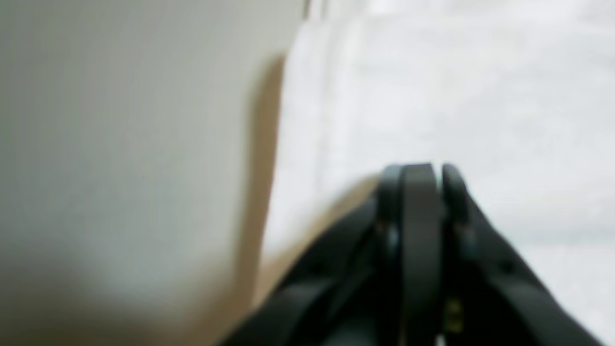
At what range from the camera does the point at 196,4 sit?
0.533ft

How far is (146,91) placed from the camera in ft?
0.536

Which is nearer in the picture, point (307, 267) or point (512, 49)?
point (307, 267)

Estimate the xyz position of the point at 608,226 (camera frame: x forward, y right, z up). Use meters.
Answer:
(0.123, 0.086, -0.015)

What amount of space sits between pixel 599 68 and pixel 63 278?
0.177m

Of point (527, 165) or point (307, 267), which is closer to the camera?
point (307, 267)

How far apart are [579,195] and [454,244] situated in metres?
0.060

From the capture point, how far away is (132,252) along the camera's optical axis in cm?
16.3

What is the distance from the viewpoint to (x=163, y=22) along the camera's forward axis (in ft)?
0.538

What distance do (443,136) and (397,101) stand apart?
17 mm

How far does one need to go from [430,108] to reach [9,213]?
0.138 m

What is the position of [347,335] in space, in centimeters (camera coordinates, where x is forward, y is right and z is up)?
(8.7, 0.7, -3.0)

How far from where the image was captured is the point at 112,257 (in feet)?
0.542

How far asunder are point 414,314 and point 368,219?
22 mm

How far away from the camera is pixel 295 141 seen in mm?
148

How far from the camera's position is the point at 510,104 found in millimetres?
134

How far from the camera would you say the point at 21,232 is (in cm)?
17.6

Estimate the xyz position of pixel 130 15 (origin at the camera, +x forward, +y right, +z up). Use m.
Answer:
(0.166, -0.052, 0.047)

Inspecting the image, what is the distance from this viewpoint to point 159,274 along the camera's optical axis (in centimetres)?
16.0

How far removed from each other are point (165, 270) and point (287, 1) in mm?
91

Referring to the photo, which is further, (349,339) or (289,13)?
(289,13)
